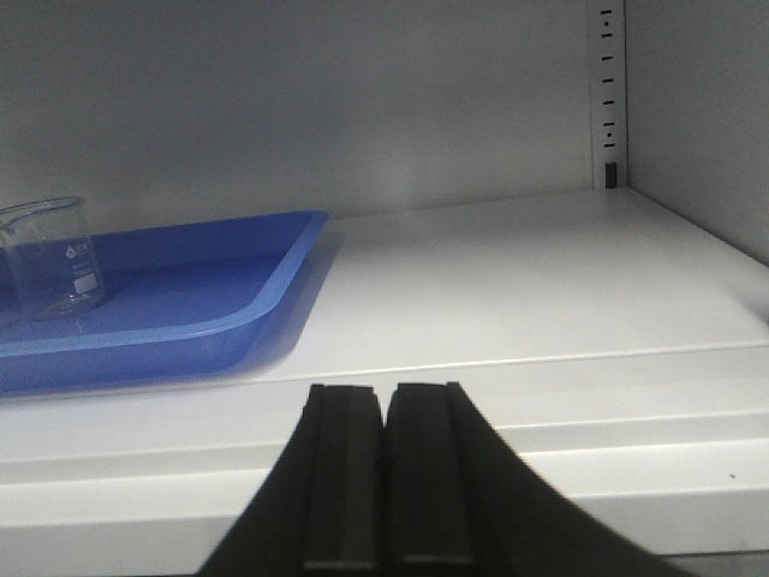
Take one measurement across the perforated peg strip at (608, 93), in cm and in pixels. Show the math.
True size ≈ 3.0 cm
Edge pixels: (591, 94), (624, 93)
Apparent size = √((624 - 591)² + (94 - 93)²) = 33 px
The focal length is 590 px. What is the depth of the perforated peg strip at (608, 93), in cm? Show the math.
Distance = focal length · true size / apparent size = 590 · 3.0 / 33 = 53.6 cm
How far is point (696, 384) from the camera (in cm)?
23.0
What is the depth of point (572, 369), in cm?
25.3
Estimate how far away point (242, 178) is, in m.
0.617
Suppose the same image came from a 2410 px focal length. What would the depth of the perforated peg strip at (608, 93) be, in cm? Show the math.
Distance = focal length · true size / apparent size = 2410 · 3.0 / 33 = 219.1 cm
